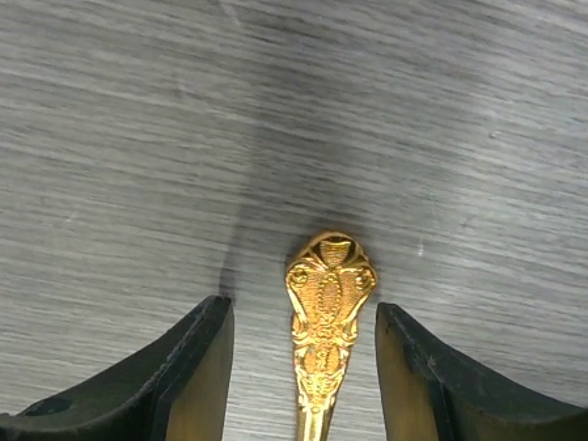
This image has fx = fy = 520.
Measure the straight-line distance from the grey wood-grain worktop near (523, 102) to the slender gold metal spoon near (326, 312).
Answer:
Best guess: 3.0 in.
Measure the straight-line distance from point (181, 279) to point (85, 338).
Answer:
Best guess: 1.5 in.
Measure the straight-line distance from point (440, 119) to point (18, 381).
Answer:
Best guess: 6.1 in.
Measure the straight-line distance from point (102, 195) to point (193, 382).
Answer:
Best guess: 2.5 in.
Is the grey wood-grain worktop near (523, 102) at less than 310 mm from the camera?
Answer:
Yes.
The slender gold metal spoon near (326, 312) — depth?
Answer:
5.9 in, roughly.
